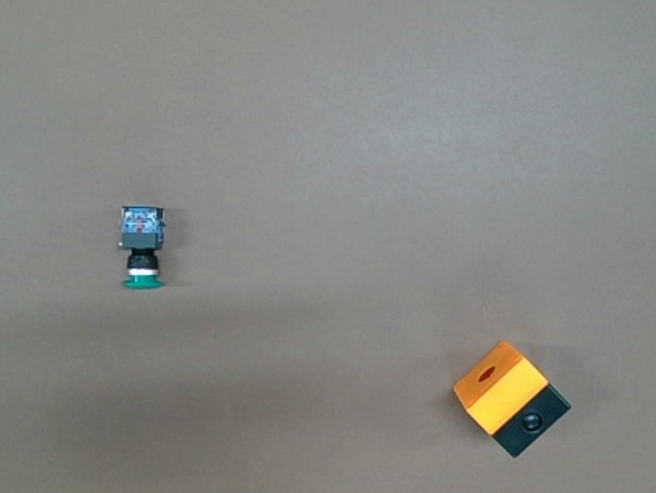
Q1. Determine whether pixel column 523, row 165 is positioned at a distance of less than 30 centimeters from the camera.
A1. no

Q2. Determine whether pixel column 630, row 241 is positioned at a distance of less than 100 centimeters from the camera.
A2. yes

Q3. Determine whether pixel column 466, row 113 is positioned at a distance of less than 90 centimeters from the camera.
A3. yes

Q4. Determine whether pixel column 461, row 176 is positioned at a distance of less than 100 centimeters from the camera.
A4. yes

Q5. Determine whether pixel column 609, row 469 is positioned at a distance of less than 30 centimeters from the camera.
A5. no

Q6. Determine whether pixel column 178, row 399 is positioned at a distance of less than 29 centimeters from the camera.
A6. no

